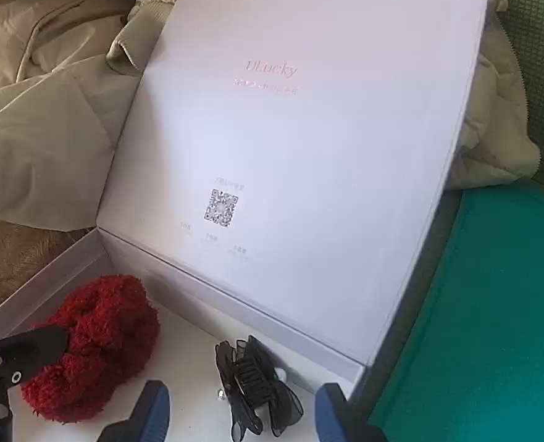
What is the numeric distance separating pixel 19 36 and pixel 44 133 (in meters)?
0.113

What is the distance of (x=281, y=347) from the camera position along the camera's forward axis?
0.694 ft

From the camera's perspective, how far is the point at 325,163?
7.80 inches

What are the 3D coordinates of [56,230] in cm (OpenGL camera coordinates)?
(-17.3, -0.2, -27.2)

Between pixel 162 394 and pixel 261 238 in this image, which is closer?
pixel 162 394

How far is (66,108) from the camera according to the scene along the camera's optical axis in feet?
0.763

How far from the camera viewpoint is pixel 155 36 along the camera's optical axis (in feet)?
0.886

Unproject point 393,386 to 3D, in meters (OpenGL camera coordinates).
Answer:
(0.082, -0.104, -0.221)

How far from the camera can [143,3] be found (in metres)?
0.279

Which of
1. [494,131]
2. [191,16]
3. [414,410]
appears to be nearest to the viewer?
[414,410]

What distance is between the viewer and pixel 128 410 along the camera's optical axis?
210 millimetres

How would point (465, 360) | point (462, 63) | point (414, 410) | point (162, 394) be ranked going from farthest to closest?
1. point (465, 360)
2. point (414, 410)
3. point (462, 63)
4. point (162, 394)

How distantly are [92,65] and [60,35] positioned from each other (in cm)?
5.9

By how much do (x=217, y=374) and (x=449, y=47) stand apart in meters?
0.244

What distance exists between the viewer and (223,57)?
0.779ft

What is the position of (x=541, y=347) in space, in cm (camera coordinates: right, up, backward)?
(21.7, -8.8, -23.3)

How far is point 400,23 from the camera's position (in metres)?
0.187

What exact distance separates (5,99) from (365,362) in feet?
0.937

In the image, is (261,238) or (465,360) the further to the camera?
(465,360)

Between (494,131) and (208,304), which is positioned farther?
(494,131)

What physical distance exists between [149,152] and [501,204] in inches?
14.48

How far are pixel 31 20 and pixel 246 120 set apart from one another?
8.58 inches

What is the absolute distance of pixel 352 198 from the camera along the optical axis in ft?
0.622
